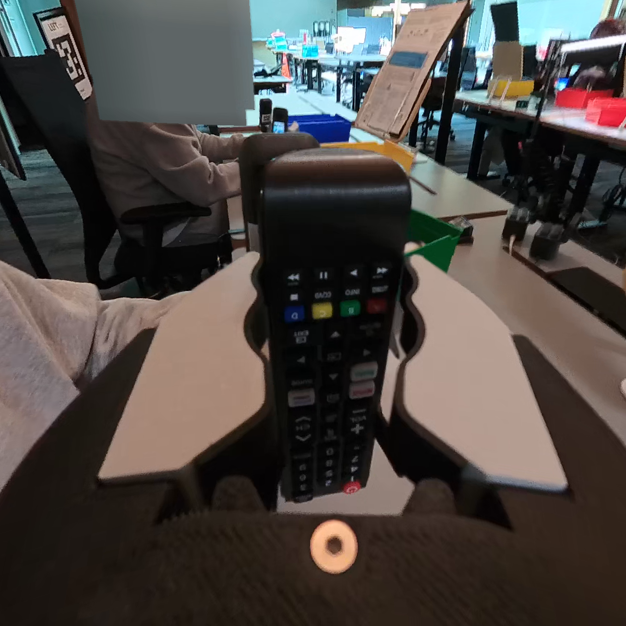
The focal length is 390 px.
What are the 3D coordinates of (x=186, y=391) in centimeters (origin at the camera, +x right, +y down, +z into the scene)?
(-2.5, 1.5, 8.0)

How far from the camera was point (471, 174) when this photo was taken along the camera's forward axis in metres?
3.340

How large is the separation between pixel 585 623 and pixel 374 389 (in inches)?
4.39

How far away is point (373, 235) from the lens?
11.5 centimetres

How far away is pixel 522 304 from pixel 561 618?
701 millimetres

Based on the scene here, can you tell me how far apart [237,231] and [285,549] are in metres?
0.898

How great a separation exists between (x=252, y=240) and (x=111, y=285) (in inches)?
48.88

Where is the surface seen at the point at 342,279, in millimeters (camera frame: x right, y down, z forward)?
(10, -12, 123)

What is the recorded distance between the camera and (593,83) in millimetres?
2223

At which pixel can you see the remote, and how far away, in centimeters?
[334,342], 13.7 centimeters

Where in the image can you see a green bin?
[434,237]

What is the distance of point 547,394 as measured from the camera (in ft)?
0.253

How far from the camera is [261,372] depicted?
84mm

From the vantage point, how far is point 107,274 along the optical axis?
133.9 cm

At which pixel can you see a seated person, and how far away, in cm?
(159, 167), 102.3 cm

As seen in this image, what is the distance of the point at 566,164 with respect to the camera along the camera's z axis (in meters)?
2.298

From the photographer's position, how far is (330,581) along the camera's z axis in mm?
51
